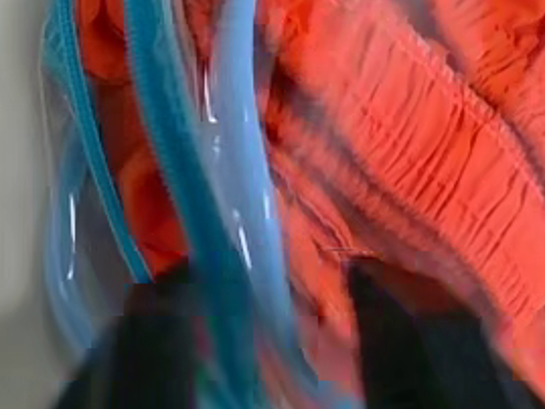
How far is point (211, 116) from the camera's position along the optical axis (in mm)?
97

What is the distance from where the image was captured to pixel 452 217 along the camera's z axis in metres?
0.12

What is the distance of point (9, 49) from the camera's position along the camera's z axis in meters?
0.13

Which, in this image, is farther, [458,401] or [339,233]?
[339,233]

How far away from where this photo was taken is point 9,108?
5.02 inches

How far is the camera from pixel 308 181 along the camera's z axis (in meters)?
0.11

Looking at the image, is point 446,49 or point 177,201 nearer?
point 177,201

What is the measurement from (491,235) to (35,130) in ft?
0.25

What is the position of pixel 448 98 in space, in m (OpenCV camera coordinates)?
(0.028, -0.017, 0.129)

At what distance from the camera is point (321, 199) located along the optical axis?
11.5 centimetres

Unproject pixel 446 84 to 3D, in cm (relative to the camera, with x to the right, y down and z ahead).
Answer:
(2.8, -1.9, 12.9)

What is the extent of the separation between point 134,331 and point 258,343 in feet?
0.08

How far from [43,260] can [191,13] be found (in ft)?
0.14

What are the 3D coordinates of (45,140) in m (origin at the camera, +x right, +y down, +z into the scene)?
(-0.037, -0.010, 0.128)

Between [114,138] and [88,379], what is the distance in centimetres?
4.6

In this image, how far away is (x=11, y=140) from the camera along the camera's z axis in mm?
126

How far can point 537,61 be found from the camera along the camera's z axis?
5.76 inches

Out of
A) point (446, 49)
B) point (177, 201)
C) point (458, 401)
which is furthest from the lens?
point (446, 49)

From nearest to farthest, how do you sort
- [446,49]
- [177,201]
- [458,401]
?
[458,401], [177,201], [446,49]

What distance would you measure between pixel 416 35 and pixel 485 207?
1.16 inches

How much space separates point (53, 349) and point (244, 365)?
0.03 m

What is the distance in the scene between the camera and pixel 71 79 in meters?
0.11
